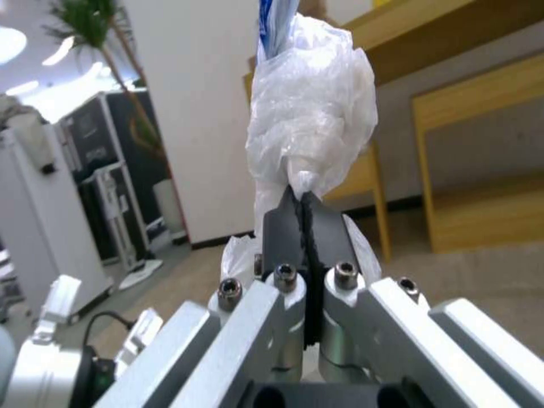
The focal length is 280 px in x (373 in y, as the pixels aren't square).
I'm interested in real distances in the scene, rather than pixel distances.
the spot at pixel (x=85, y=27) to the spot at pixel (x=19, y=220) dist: 1.2 m
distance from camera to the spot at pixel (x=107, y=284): 2.2 m
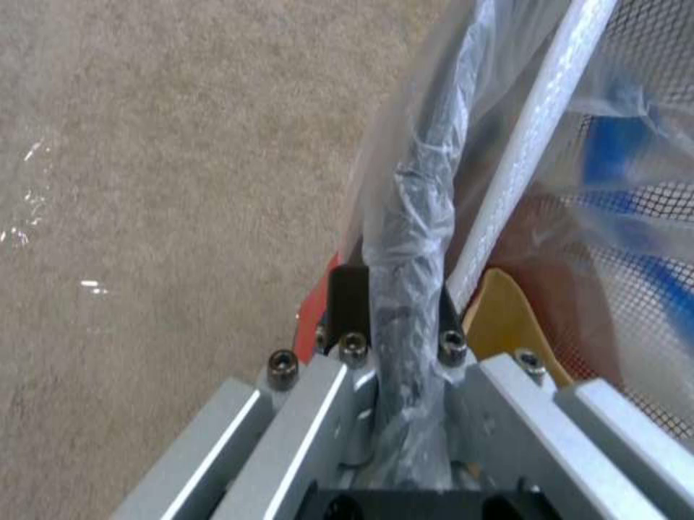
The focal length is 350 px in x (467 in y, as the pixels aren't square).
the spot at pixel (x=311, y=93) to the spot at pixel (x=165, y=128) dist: 0.2 m
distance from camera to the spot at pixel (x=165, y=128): 0.5 m
